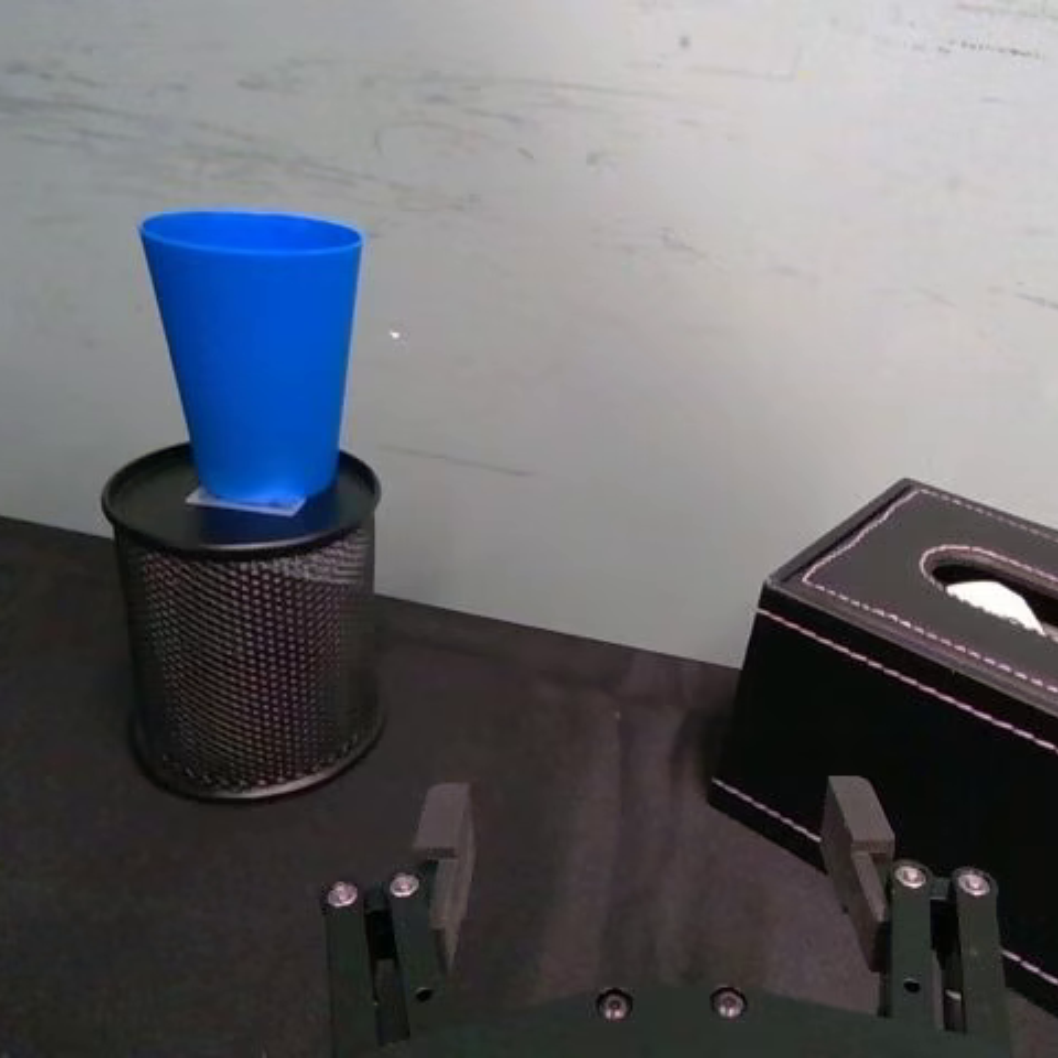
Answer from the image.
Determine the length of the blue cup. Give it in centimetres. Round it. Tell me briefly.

It's about 9 centimeters long.

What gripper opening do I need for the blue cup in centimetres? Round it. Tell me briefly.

Around 5 centimeters, I'd say.

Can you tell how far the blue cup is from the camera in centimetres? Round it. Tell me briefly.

It's roughly 24 centimeters from the lens.

